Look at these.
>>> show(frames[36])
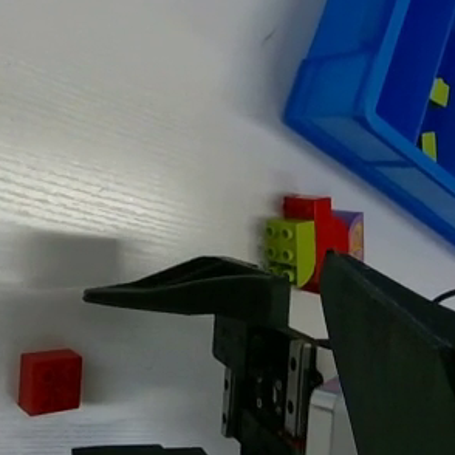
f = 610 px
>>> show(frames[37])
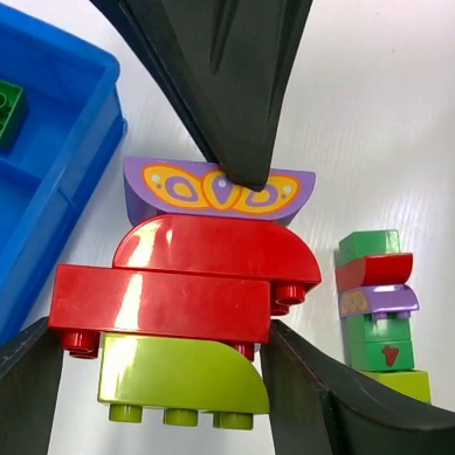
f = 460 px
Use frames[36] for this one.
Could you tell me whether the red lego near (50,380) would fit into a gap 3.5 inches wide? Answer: yes
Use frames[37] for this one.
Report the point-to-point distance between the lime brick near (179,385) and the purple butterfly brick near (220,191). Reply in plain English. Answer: I'd say 2.3 inches.
